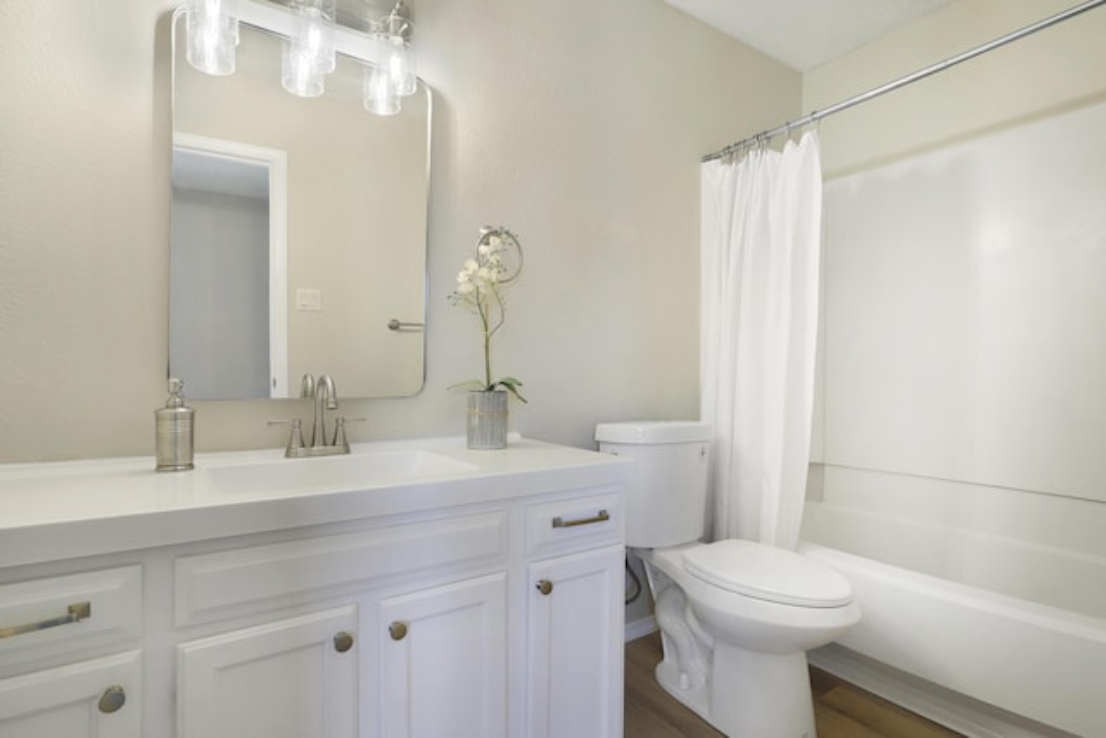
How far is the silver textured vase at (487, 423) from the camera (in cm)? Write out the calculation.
Endpoints: (487, 390), (487, 449)
True size: about 16.9 cm
Size in pixels = 449 - 390 = 59 px
Focal length: about 540 px
Depth = focal length * true size / size in pixels = 540 * 16.9 / 59 = 154.7 cm
